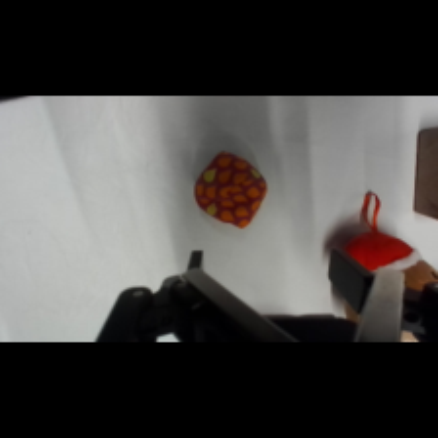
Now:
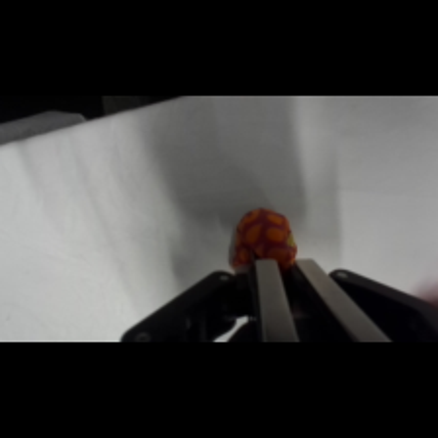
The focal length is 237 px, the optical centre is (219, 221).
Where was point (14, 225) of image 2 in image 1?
[40, 156]
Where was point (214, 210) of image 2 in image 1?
[189, 151]
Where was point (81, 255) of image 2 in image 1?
[89, 182]
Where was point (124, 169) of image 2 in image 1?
[125, 116]
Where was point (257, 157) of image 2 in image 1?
[220, 112]
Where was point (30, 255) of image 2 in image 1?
[50, 180]
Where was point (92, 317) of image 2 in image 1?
[95, 234]
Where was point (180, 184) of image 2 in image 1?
[165, 130]
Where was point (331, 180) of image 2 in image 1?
[272, 133]
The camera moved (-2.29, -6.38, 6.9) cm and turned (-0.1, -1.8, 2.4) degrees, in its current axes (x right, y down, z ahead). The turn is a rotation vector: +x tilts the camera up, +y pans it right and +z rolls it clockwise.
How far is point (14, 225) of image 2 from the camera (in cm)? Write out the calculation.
Same point in image 1: (40, 156)
Lens distortion: small
With the camera's turn undone = (40, 156) rotated by (0.1, 1.8, -2.4) degrees = (49, 164)
Disparity in y = 164 - 225 = -61 px
Pixels from centre = 164 - 221 = -57 px
Depth = (focal length * move down - pixels from centre * move ahead) / disparity = (237 * (-6.38) - (-57) * 6.9) / (-61) = (-1512.06 - (-393.3)) / (-61) = -1118.76 / (-61) = 18.3 cm
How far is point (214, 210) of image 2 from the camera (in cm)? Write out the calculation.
Same point in image 1: (189, 151)
Lens distortion: small
With the camera's turn undone = (189, 151) rotated by (0.1, 1.8, -2.4) degrees = (194, 152)
Disparity in y = 152 - 210 = -58 px
Pixels from centre = 152 - 221 = -69 px
Depth = (focal length * move down - pixels from centre * move ahead) / disparity = (237 * (-6.38) - (-69) * 6.9) / (-58) = (-1512.06 - (-476.1)) / (-58) = -1035.96 / (-58) = 17.9 cm
